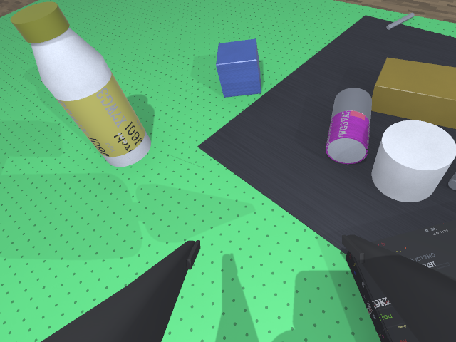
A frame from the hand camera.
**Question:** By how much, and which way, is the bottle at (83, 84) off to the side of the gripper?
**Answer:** left: 5.2 inches

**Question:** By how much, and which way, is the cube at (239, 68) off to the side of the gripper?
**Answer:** left: 0.8 inches

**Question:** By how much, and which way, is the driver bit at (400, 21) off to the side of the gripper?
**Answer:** right: 7.0 inches

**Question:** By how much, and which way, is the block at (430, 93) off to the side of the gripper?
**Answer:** right: 5.6 inches

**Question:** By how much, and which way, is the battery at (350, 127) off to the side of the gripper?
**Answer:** right: 2.7 inches

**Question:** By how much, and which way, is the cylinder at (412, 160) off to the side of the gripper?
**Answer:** right: 3.9 inches

